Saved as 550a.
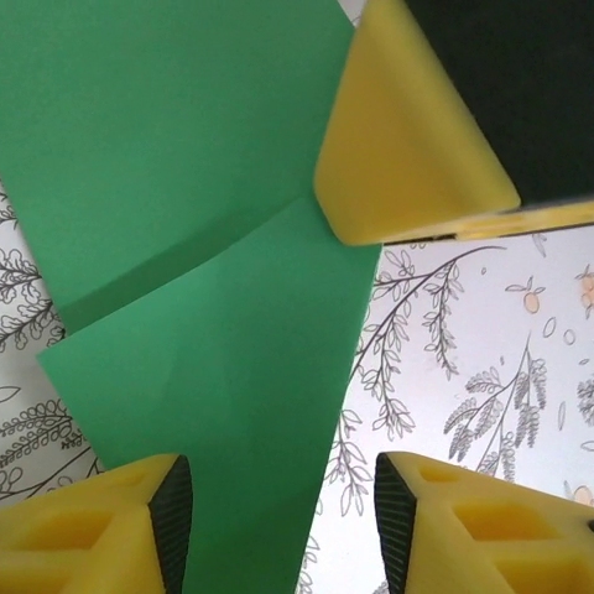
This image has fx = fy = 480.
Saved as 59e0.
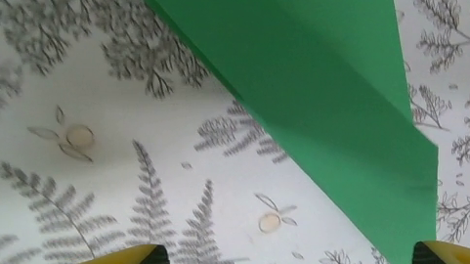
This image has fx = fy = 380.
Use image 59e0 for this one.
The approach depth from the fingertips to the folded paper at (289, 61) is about 52 millimetres.
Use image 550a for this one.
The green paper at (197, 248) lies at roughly 131 millimetres from the camera.
